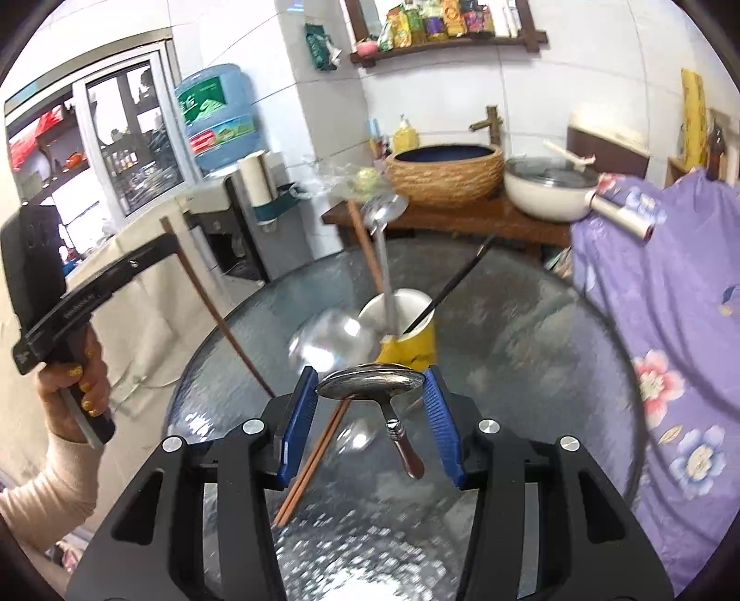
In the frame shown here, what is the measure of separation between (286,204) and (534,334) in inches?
32.55

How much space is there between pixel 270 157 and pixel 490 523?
3.596ft

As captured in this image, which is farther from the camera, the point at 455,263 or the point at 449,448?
the point at 455,263

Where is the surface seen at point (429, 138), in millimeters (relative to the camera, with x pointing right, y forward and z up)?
(245, 1020, 655)

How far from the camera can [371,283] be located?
57.1 cm

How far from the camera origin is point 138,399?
2.763 ft

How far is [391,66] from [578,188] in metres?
0.87

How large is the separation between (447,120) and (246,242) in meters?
0.89

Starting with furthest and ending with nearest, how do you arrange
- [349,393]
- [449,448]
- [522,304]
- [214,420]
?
1. [522,304]
2. [214,420]
3. [349,393]
4. [449,448]

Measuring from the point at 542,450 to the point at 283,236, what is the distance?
1079 millimetres

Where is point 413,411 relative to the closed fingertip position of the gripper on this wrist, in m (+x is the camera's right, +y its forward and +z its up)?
(0.054, 0.202, -0.105)

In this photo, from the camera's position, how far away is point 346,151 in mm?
1001

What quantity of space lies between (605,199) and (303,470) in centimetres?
79.6

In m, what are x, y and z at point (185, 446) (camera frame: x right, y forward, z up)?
(-0.053, 0.061, -0.043)

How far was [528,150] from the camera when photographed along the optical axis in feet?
2.77

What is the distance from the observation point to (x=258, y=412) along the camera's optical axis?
373mm

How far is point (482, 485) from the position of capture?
0.201ft

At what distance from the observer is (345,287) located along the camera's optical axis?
576 millimetres

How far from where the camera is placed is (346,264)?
65.1 centimetres

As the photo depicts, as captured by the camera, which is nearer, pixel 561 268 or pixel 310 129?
pixel 561 268

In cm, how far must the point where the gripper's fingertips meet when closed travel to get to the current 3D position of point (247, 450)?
7.4

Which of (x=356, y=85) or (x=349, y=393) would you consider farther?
(x=356, y=85)

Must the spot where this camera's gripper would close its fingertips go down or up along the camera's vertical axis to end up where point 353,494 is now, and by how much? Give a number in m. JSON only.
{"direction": "down", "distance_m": 0.181}

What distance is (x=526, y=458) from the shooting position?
0.06 metres

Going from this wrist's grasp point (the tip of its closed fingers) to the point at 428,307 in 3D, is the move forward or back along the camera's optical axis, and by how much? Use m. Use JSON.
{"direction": "forward", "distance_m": 0.186}

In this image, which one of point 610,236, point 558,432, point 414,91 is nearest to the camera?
point 558,432

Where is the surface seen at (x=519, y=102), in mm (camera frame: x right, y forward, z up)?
(541, 742, 708)
